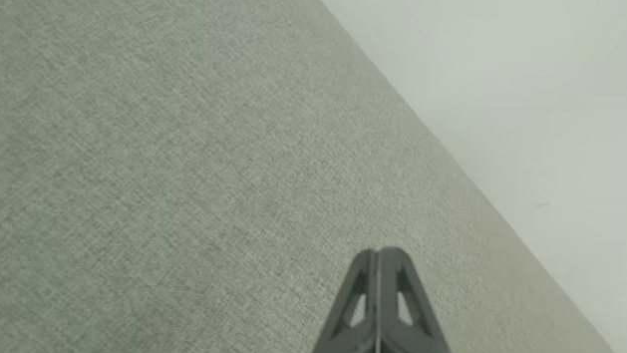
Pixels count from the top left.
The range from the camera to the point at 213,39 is 29 centimetres.
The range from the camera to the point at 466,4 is 55 centimetres.
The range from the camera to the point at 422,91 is 60 centimetres.
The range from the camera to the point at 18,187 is 17 centimetres.
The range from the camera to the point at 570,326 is 42 centimetres.
